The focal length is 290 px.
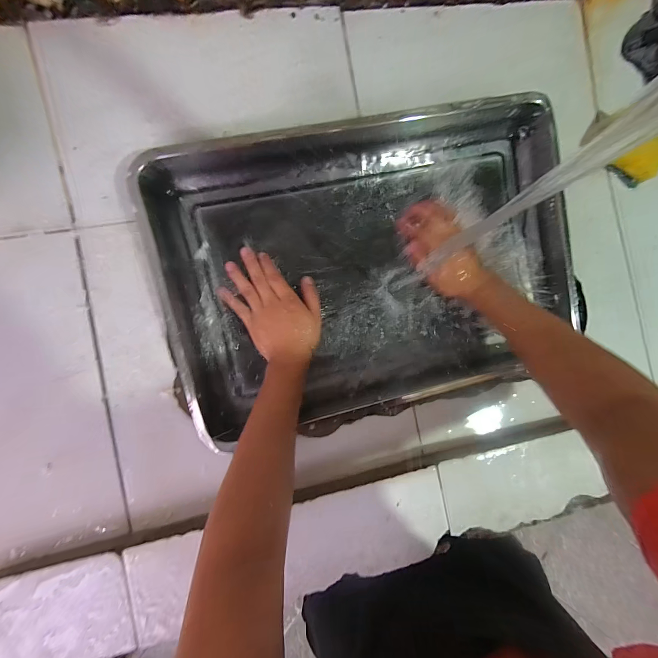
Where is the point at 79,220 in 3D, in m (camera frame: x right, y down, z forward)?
(-0.322, -0.141, 0.389)

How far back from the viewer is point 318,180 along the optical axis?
44.0cm

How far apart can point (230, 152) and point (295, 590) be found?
0.58 m

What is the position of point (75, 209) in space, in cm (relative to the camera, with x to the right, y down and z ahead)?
(-32.9, -15.5, 39.0)

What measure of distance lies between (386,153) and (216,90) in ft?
0.82

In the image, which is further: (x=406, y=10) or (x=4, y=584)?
(x=406, y=10)

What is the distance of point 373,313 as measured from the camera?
1.499 feet

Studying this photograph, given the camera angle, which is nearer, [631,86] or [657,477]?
[657,477]

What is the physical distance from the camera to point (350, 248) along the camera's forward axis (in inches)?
17.70

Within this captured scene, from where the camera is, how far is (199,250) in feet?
1.38

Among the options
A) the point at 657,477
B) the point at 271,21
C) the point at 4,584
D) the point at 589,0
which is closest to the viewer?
the point at 657,477

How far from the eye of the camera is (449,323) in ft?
1.49

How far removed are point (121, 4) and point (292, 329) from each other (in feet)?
1.50

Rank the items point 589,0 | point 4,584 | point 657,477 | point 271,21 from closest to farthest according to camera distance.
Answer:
point 657,477 < point 4,584 < point 271,21 < point 589,0

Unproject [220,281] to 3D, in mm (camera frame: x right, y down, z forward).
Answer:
(-156, -68, 427)

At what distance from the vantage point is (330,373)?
1.428 feet

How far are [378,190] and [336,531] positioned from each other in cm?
48.1

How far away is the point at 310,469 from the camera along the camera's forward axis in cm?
37.9

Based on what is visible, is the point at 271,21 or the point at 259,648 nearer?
the point at 259,648

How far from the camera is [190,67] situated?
401mm

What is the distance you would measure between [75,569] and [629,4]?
3.594ft

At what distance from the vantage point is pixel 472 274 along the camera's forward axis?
1.413 ft

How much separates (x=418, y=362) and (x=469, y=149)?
0.34m
